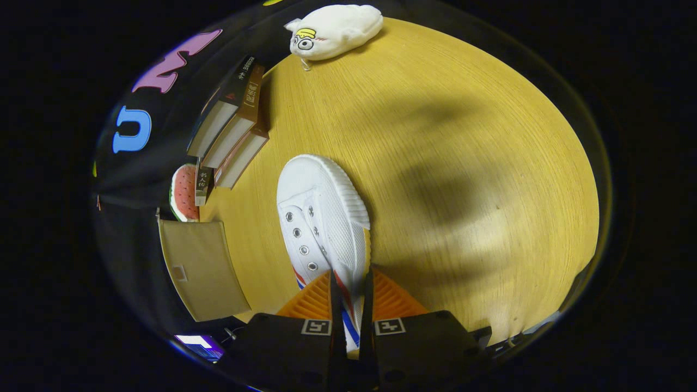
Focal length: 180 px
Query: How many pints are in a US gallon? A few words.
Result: 8 pints
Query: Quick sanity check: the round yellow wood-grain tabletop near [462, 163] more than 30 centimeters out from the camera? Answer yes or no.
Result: No
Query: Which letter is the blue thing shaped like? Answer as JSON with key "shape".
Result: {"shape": "U"}
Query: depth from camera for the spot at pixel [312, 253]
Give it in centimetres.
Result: Around 14.9 centimeters
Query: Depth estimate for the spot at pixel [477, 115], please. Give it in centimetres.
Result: Around 12.1 centimeters
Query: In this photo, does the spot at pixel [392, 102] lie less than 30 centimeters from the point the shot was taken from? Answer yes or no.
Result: Yes
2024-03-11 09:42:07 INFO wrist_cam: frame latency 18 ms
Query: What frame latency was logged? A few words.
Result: 18 ms
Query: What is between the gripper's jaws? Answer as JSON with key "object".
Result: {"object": "white shoe"}
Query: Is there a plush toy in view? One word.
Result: Yes
